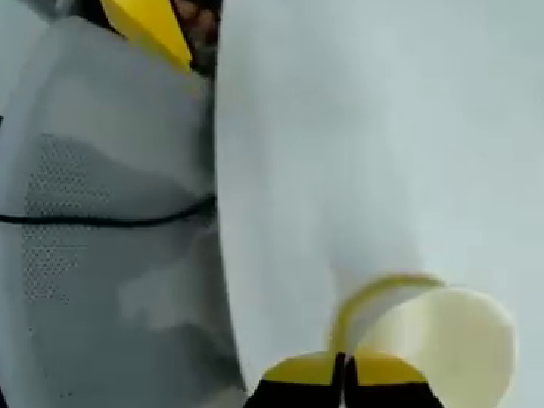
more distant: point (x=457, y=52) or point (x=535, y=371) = point (x=457, y=52)
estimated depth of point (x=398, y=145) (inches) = 9.0
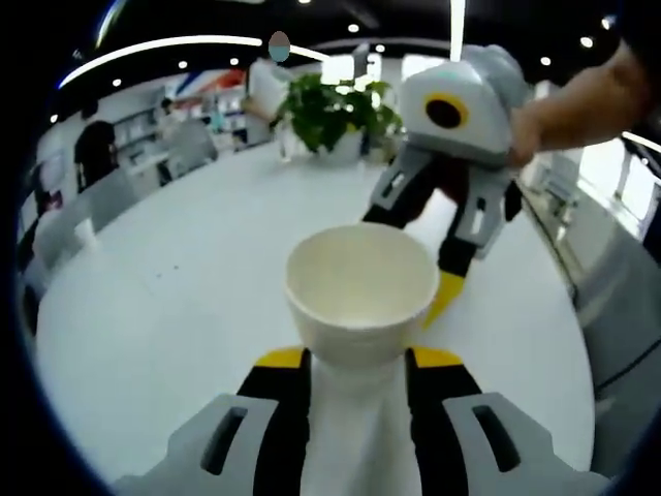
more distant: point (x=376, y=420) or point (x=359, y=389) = point (x=359, y=389)
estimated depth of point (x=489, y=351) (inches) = 6.9
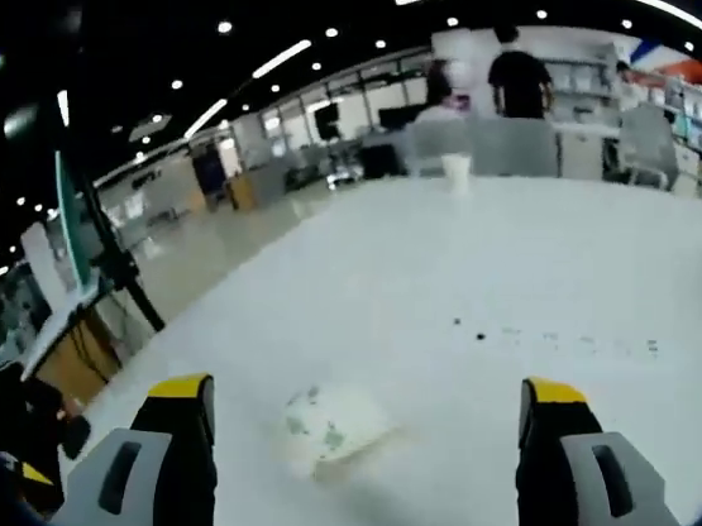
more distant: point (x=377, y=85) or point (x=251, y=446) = point (x=377, y=85)
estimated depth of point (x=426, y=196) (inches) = 25.6
